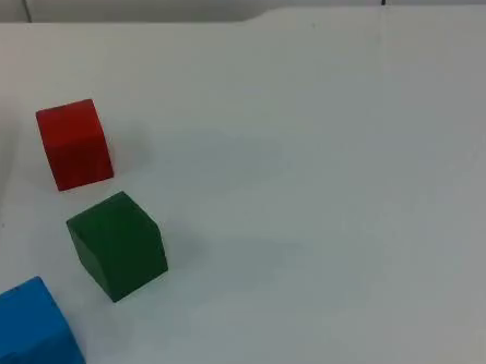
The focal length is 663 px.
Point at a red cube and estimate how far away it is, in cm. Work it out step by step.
Position in the image: (74, 143)
Edge pixels: (65, 105), (85, 185)
Span in the image = √((85 - 65)² + (185 - 105)²) = 82 px
Physical span ≈ 6.9 cm
Distance from the camera = focal length × physical span / span in the image = 663 × 6.9 / 82 = 55.8 cm
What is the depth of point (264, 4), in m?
0.745
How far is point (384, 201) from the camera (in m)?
0.538
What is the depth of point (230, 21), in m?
0.763
